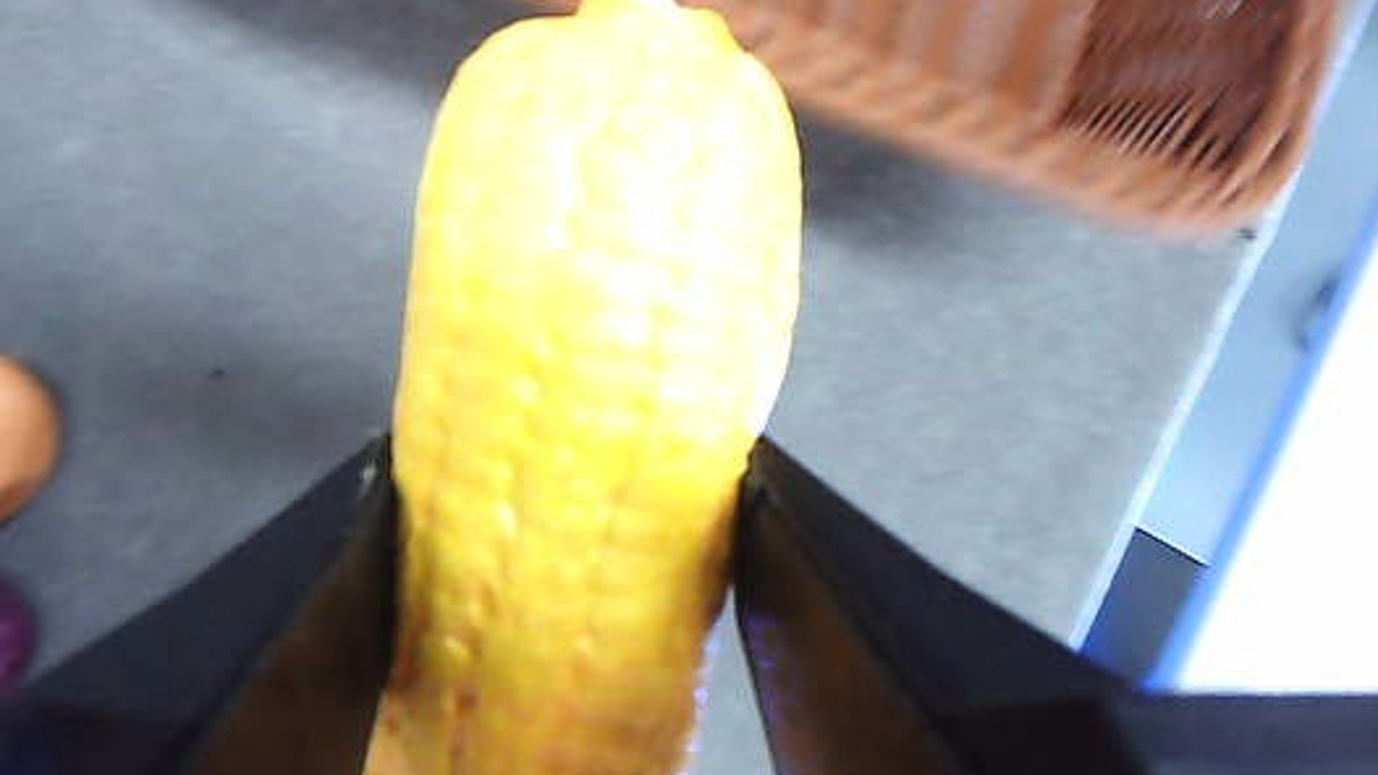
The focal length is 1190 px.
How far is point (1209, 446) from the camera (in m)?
0.371
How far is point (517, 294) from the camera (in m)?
0.103
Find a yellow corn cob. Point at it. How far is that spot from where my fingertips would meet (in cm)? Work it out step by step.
Where the fingertips would meet: at (564, 470), depth ≈ 13.3 cm
Yellow corn cob: at (601, 312), depth ≈ 10.1 cm
Ahead = object depth − fingertip depth = 10.1 − 13.3 = -3.2 cm
Right of the fingertips ≈ 0.3 cm
Down from the fingertips ≈ -2.0 cm
Straight-line distance = √(ahead² + right² + down²) = √((-3.2)² + 0.3² + (-2.0)²) = 3.8 cm
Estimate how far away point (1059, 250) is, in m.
0.385
